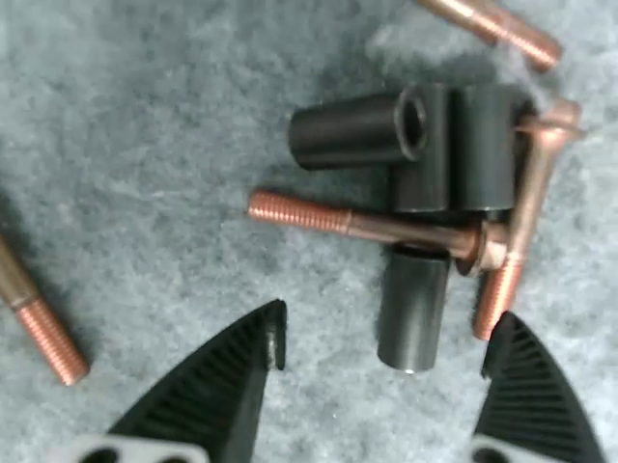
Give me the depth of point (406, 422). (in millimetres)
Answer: 142 mm
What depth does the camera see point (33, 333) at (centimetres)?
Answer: 13 cm
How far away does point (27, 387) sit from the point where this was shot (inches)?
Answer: 5 in
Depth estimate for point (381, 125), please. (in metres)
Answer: 0.10 m
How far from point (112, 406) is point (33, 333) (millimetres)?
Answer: 33 mm
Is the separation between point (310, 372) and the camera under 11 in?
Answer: yes
